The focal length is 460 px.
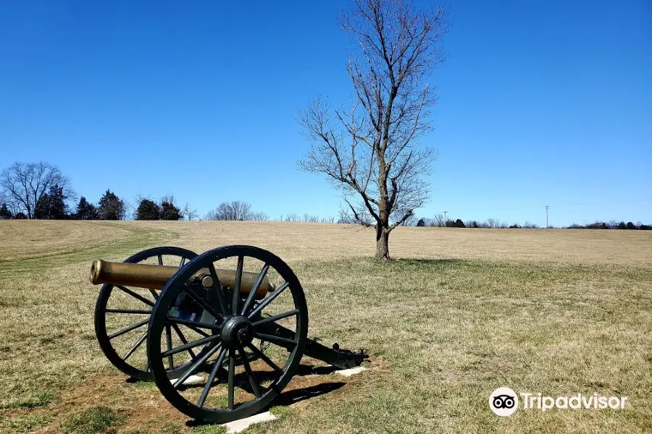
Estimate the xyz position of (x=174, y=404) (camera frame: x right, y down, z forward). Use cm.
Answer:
(-125, 155, 378)

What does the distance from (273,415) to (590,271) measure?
17156 mm

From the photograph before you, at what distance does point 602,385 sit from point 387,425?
281cm

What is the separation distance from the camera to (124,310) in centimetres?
525

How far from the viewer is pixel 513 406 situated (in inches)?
185

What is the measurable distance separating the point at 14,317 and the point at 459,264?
53.1ft

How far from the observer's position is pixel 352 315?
31.8ft

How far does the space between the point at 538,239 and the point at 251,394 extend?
149ft

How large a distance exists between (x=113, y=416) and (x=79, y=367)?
208cm

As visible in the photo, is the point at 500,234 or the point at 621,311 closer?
the point at 621,311

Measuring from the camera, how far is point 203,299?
14.1 feet

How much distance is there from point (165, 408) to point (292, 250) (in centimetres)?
2257

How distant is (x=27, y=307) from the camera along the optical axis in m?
10.3

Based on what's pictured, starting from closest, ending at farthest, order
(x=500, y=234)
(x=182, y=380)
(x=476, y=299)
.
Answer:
1. (x=182, y=380)
2. (x=476, y=299)
3. (x=500, y=234)

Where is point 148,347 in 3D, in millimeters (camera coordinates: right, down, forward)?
(-1396, 1031, 3613)

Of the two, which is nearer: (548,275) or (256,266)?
(548,275)

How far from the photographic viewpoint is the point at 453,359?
638 cm

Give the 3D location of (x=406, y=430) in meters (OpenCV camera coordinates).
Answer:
(0.73, 1.94, 4.16)

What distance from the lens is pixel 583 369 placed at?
19.2 ft

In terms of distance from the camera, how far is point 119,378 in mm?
5723

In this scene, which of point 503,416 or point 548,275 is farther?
point 548,275

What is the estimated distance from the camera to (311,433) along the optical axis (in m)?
4.09

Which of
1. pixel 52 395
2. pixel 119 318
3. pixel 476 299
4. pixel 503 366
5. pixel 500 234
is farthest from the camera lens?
pixel 500 234
